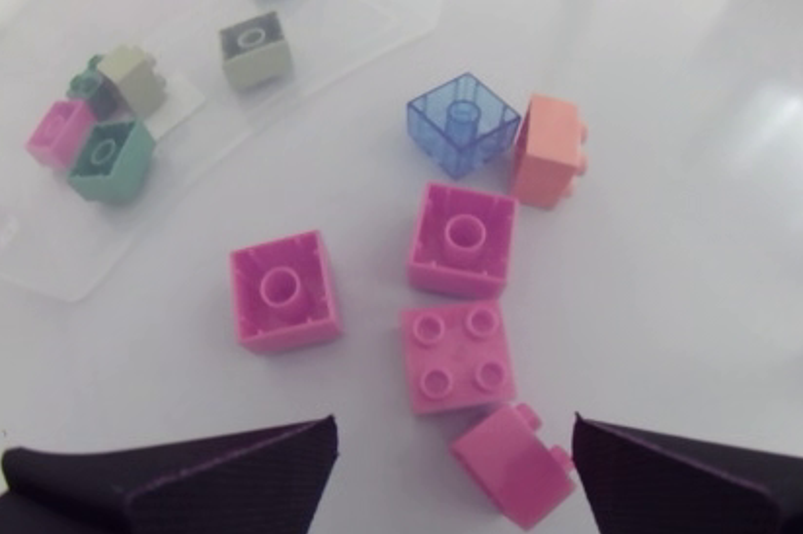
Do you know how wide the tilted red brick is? Approximately 0.02 m.
